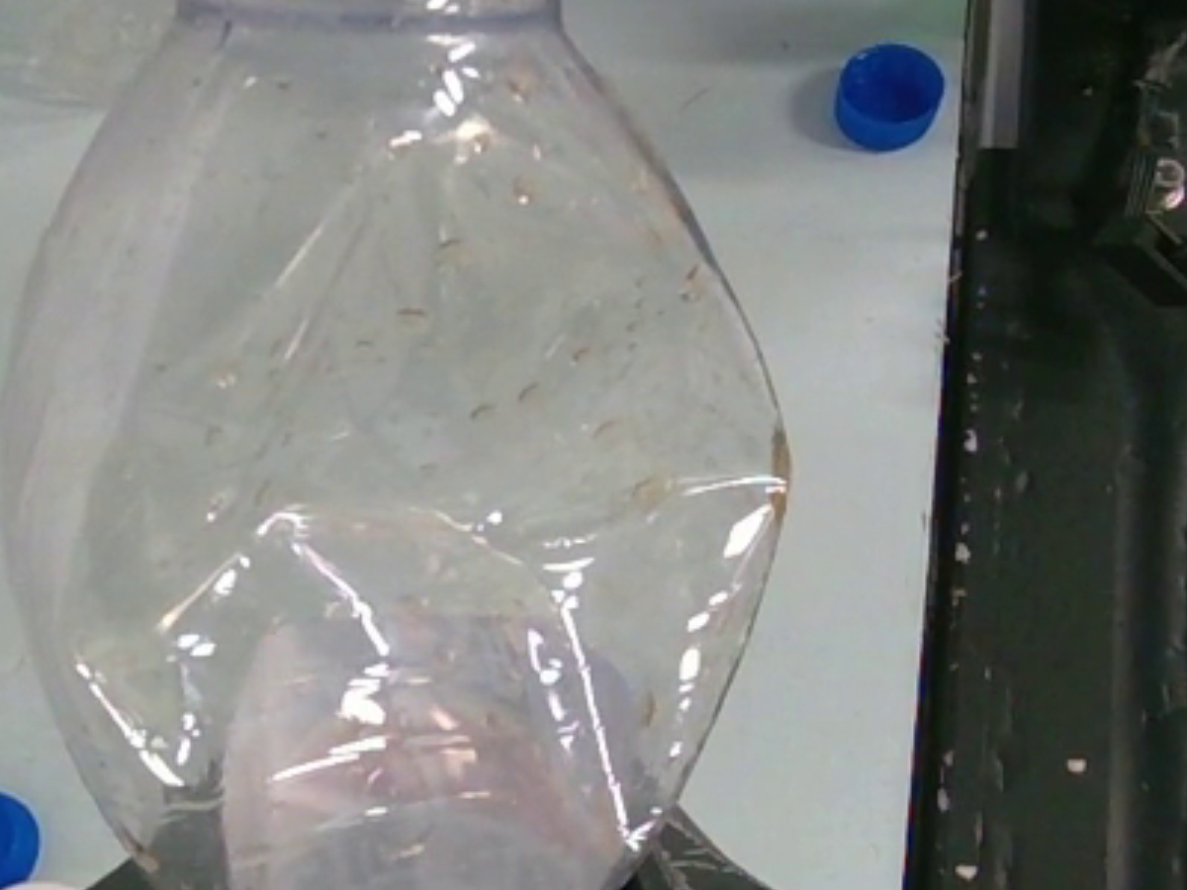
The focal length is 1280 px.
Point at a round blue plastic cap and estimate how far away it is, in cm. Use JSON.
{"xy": [891, 78], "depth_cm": 37.9}
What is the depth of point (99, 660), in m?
0.084
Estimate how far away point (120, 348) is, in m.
0.087
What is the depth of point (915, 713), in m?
0.323
